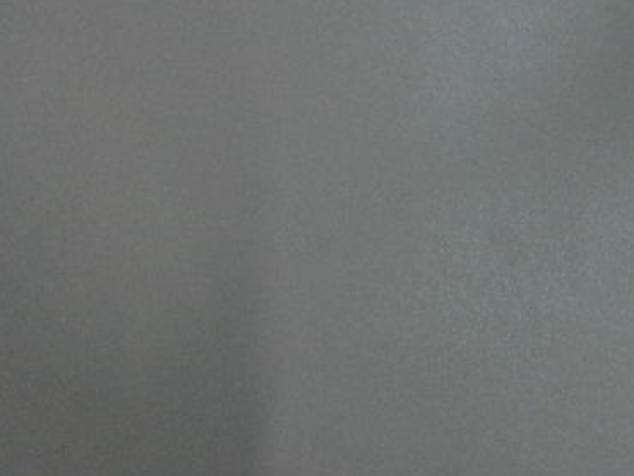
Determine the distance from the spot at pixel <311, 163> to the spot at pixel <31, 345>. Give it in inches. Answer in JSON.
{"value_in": 3.7}
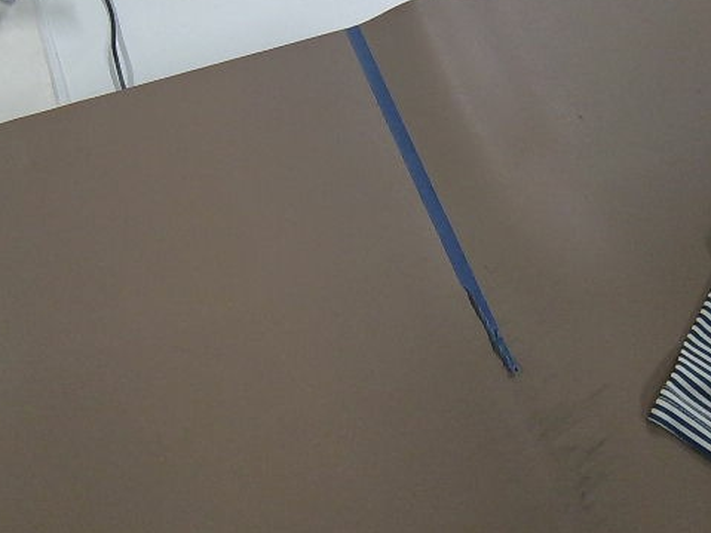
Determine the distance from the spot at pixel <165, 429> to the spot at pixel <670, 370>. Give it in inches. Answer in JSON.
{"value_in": 11.7}
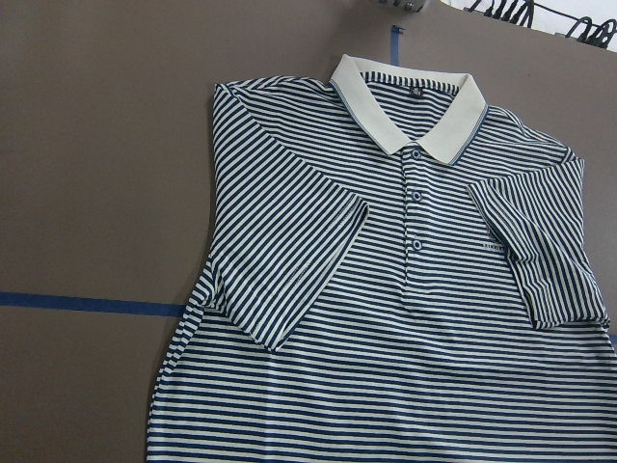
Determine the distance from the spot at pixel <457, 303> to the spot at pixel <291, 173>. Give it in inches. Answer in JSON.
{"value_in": 7.8}
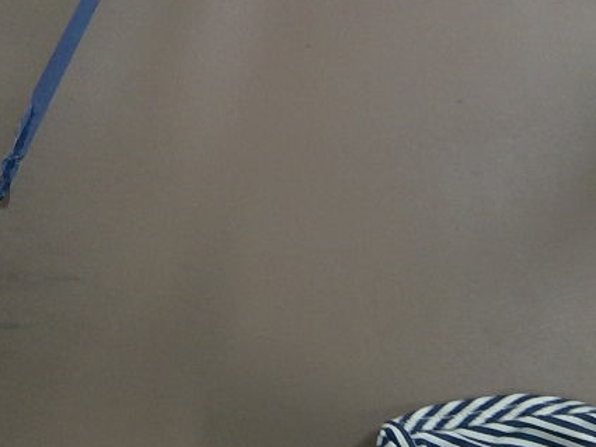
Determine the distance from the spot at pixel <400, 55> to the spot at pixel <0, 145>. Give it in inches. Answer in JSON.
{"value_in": 8.6}
